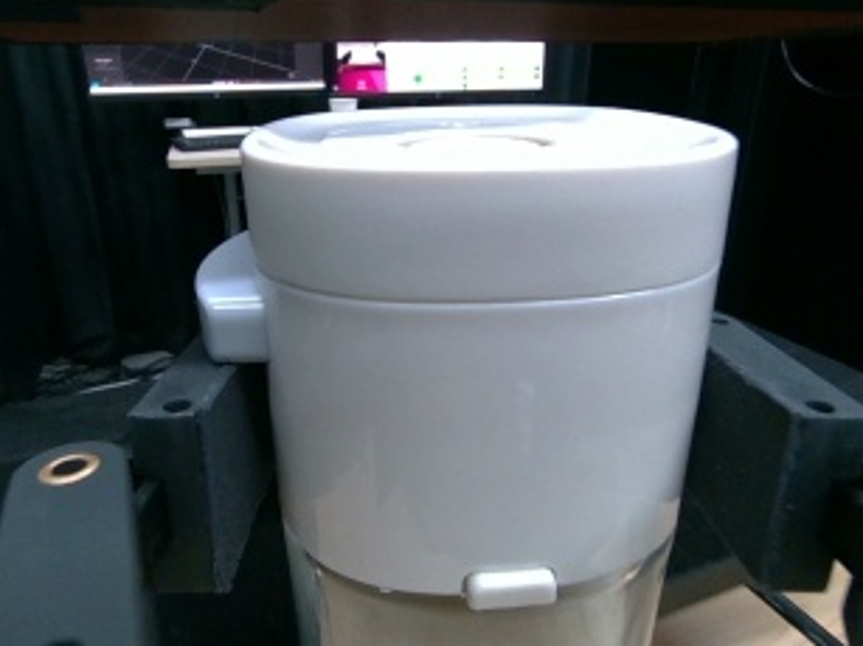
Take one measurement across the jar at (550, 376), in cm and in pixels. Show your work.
Actual size: about 5.7 cm
Opposite edges: (271, 376), (701, 376)
Apparent size = 701 - 271 = 430 px
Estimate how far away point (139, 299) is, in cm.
185.5
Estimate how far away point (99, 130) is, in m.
1.666
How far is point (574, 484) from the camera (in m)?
0.073
